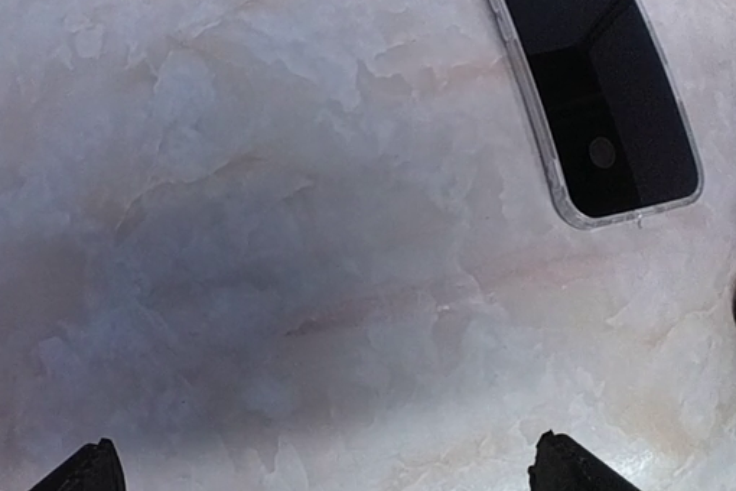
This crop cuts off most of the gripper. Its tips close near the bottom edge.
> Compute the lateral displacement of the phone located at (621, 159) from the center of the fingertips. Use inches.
4.7 in to the right, roughly.
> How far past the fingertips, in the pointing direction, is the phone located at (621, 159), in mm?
107 mm or so.
